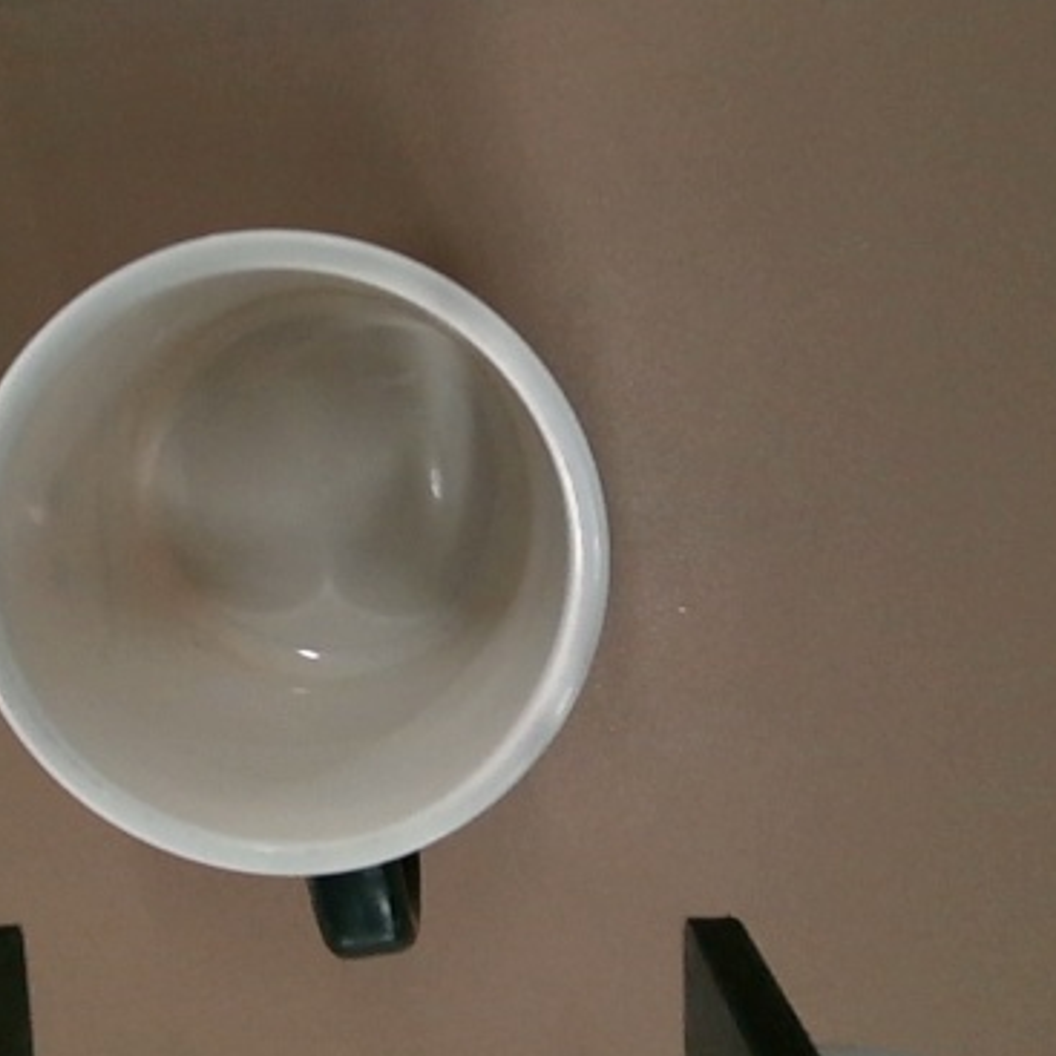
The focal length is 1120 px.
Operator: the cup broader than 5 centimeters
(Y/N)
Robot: Y.
